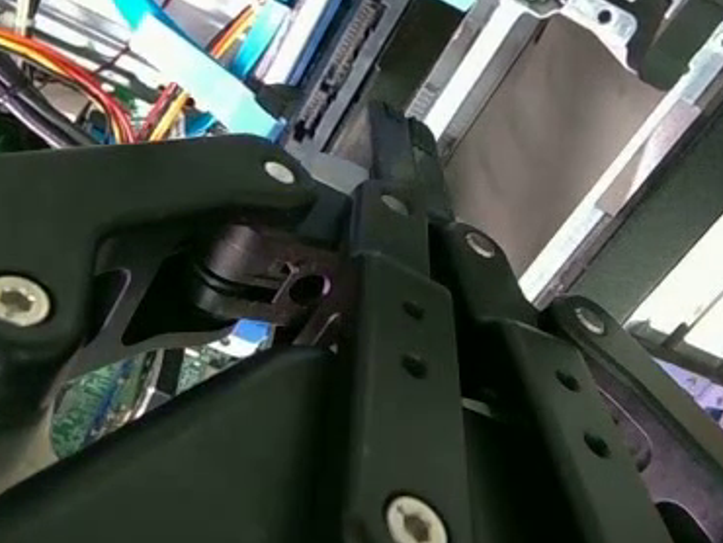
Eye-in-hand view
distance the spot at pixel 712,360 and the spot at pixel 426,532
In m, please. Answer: My estimate is 0.416 meters.
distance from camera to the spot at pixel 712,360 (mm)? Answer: Its depth is about 438 millimeters.
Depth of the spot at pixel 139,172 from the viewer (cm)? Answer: I'd estimate 9.6 centimeters.
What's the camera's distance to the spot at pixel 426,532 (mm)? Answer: The spot at pixel 426,532 sits about 68 millimeters away.
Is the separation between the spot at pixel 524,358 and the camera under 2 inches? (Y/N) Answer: N.
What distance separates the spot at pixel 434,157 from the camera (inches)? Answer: It's roughly 6.0 inches from the lens.
